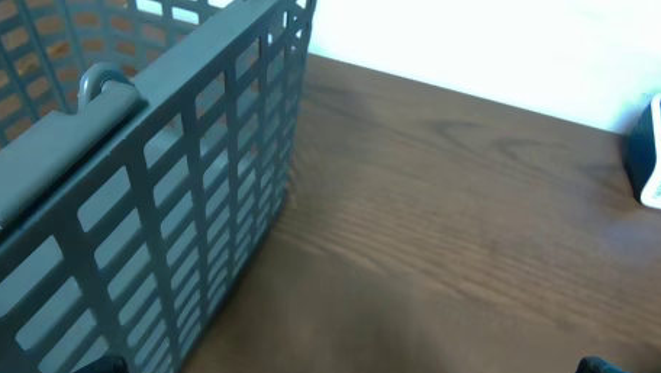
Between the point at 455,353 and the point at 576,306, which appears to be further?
the point at 576,306

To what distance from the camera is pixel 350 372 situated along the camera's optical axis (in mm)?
365

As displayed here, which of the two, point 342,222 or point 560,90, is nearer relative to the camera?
point 342,222

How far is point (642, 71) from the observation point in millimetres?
570

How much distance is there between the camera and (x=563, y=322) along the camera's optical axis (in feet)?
1.346

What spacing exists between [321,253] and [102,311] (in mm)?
268

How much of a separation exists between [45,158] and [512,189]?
19.53 inches

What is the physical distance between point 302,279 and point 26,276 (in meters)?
0.293

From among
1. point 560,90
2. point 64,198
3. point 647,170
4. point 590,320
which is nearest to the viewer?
point 64,198

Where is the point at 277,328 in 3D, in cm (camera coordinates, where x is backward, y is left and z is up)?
(-38.7, 4.4, -11.8)

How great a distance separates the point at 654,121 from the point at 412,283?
1.142 ft

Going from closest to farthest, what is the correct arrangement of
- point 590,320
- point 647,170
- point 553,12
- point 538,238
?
point 590,320 → point 538,238 → point 647,170 → point 553,12

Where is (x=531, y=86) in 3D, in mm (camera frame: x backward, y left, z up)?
(-627, -269, 133)

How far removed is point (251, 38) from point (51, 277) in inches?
4.75

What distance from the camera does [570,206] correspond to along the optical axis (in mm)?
518

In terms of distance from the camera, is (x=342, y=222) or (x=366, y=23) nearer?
(x=342, y=222)

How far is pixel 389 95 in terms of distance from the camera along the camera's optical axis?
2.103ft

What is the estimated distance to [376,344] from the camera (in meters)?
0.383

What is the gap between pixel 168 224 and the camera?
0.251 metres

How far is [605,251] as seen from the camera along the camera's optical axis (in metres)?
0.474

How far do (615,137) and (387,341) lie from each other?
45.2 cm

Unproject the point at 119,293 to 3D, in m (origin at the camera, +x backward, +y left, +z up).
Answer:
(-0.197, 0.088, -0.045)

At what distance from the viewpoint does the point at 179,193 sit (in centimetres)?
21.7
